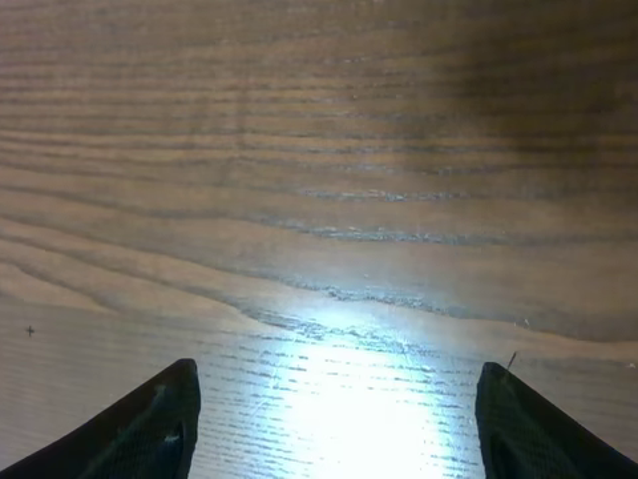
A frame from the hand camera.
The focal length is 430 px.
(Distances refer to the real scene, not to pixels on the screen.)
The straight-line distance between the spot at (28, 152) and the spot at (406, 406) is 23 centimetres.
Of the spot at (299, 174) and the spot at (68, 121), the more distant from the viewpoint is the spot at (68, 121).
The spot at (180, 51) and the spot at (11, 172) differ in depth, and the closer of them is the spot at (180, 51).
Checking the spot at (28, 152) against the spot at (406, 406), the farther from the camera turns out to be the spot at (28, 152).
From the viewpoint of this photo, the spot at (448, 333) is 17 centimetres away.
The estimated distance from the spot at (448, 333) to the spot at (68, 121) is 21 centimetres.
